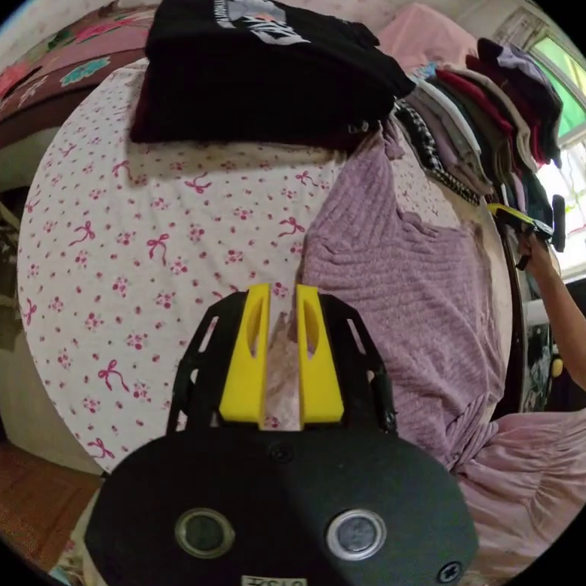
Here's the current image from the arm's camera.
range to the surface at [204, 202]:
203 millimetres.
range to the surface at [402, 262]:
292 millimetres.
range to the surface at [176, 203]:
191 millimetres.
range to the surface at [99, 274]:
151 millimetres.
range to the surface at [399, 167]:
369 millimetres.
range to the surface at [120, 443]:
128 millimetres.
